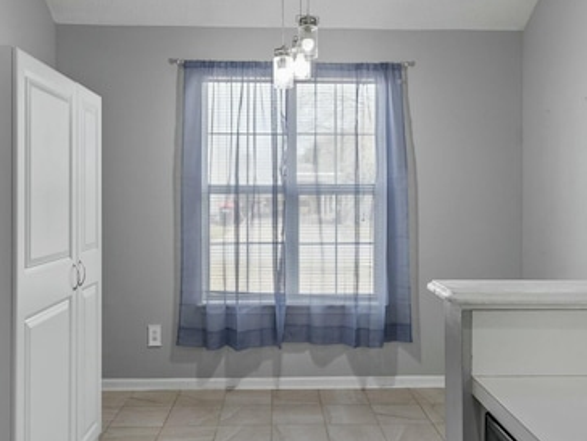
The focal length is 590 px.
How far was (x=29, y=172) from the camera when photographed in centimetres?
205

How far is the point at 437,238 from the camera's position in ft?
12.4

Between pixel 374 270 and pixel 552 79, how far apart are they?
1.54 metres

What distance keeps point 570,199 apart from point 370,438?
1.66 metres

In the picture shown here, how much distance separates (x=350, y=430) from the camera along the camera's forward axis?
3.17m

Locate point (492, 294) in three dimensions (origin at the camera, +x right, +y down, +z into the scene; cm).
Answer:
(45, 17, 134)

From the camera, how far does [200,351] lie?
3.78 m

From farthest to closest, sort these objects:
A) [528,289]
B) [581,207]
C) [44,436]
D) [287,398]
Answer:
1. [287,398]
2. [581,207]
3. [44,436]
4. [528,289]

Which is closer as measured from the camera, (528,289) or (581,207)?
(528,289)

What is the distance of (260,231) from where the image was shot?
3.69 m

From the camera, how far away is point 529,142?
3688 millimetres

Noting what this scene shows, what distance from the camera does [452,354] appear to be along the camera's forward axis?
4.62ft

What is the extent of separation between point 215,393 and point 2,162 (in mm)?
2253

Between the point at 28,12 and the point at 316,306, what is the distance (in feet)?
7.88

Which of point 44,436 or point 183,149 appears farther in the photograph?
point 183,149

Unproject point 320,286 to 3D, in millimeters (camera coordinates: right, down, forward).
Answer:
(169, 417, 3748)

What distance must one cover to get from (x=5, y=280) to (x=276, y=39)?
92.6 inches

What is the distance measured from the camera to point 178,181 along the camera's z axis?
146 inches

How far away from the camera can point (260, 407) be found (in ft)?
11.5

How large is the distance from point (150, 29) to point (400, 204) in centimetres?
192

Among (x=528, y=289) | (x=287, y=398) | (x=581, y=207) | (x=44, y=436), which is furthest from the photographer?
(x=287, y=398)

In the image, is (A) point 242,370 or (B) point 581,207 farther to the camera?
(A) point 242,370

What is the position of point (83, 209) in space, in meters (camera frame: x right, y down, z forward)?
(-0.93, -0.05, 2.59)
